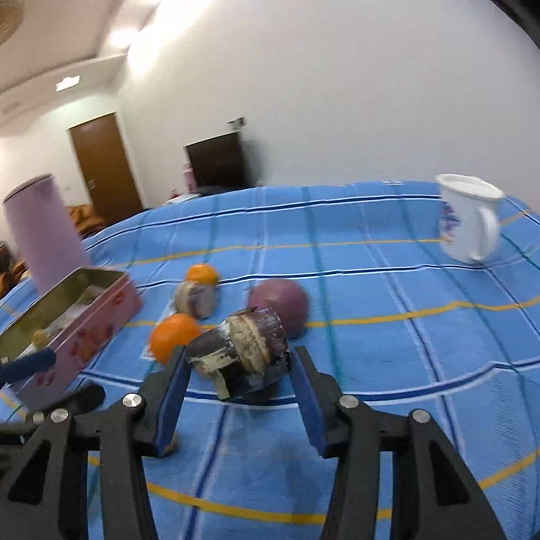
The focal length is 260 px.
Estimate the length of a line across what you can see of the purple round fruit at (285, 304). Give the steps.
Actual size ≈ 4.7 cm
Edges: (259, 284), (306, 320)
Size in pixels = √((306 - 259)² + (320 - 284)²) = 59 px
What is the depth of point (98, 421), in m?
0.066
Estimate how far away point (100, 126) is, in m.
3.229
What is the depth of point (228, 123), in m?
1.666
